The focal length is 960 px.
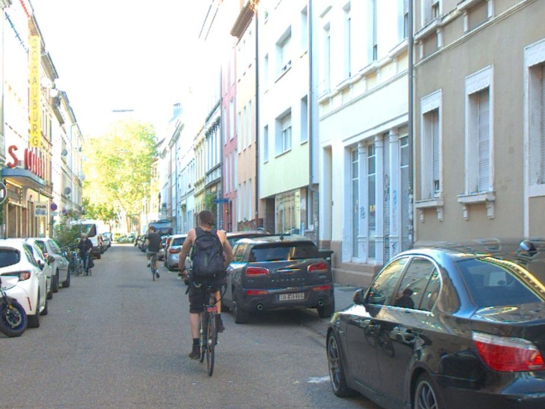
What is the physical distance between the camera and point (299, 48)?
32032mm

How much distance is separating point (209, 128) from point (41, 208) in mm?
12934

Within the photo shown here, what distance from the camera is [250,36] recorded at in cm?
4428

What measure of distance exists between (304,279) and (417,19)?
21.4 feet

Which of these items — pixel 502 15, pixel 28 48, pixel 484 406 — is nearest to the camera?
pixel 484 406

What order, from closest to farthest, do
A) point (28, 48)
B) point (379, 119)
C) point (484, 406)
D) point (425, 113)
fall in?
point (484, 406) < point (425, 113) < point (379, 119) < point (28, 48)

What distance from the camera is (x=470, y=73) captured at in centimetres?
1704

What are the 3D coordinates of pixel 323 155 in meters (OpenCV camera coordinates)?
(1.56, -1.39, 29.09)

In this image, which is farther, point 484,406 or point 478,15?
point 478,15

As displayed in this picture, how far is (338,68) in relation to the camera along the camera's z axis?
2728cm

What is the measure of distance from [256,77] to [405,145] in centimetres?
2109

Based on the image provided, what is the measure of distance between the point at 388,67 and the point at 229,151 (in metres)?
32.4

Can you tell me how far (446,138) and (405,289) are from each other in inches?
433

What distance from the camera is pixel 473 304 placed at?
19.7ft

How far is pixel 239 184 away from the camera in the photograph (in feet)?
158

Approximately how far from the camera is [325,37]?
28993mm

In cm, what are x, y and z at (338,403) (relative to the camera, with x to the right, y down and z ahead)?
(62, 177, 889)

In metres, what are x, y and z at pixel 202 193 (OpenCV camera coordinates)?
(-5.29, -0.76, 72.12)

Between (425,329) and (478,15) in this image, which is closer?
(425,329)

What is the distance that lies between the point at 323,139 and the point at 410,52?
8.67 meters

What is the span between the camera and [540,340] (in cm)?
574

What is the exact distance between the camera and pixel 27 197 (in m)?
56.9

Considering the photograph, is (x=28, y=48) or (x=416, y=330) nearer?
(x=416, y=330)
